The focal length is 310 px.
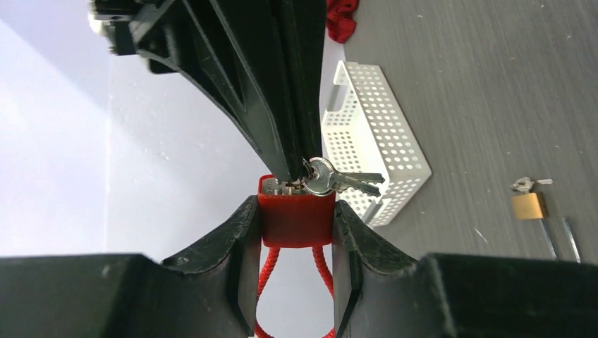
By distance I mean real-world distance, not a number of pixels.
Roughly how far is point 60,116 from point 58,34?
8.22 inches

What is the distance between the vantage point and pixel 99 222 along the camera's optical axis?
632 mm

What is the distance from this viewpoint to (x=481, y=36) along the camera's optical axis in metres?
0.364

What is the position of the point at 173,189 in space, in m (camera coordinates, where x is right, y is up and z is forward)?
(-0.279, -0.040, 0.675)

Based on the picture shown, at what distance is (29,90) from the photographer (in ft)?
2.185

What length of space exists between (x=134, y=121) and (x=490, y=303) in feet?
2.565

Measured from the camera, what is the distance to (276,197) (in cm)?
12.6

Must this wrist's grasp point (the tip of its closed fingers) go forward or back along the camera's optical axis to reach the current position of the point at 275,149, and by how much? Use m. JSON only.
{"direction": "back", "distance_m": 0.031}

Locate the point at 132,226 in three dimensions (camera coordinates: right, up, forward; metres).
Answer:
(-0.353, -0.118, 0.642)

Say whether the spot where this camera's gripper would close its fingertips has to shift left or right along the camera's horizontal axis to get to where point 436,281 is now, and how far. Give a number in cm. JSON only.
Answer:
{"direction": "right", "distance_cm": 2.0}

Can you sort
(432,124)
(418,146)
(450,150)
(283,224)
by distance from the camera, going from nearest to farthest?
(283,224) < (450,150) < (432,124) < (418,146)

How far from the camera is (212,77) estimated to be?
13.9 centimetres

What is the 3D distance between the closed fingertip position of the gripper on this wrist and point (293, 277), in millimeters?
570

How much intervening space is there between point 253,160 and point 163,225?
242 millimetres

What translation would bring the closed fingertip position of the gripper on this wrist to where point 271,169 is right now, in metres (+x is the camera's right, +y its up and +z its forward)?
(-0.009, 0.018, -0.024)

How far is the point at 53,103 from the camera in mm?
669

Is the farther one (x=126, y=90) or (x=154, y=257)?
(x=126, y=90)

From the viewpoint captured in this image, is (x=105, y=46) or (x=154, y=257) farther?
(x=105, y=46)

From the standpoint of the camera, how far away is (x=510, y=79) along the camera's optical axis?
1.084 feet

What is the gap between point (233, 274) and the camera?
0.256ft

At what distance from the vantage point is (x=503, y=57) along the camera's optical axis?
13.23 inches

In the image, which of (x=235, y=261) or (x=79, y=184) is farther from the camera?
(x=79, y=184)

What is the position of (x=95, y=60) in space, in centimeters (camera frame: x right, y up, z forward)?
(-47.7, 25.9, 70.8)

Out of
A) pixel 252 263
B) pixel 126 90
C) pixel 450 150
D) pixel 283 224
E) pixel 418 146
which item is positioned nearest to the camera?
pixel 252 263

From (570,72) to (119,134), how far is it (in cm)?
76.6

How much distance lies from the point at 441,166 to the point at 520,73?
166mm

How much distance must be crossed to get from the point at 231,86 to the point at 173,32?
0.044m
